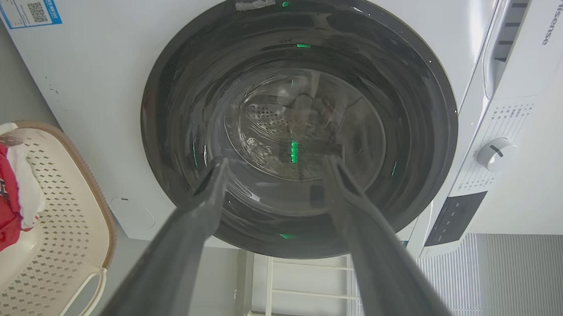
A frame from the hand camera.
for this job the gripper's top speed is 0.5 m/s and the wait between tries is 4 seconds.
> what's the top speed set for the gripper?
it's set to 0.5 m/s.
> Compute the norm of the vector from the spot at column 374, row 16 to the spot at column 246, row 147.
~314mm
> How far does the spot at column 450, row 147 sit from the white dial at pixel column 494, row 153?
~117mm
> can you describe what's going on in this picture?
a gripper is pointed at the round dark door of a white front-loading washing machine, and the view is turned sideways. there's a light-coloured basket with some red and white fabric in it on the left, and a pale rack at the bottom. a bit of green light shows up on the door glass.
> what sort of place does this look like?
it looks like a laundry area with a front-loading machine and a basket next to it.
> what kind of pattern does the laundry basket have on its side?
it's covered in rows of small holes.
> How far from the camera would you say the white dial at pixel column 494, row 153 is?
~413mm
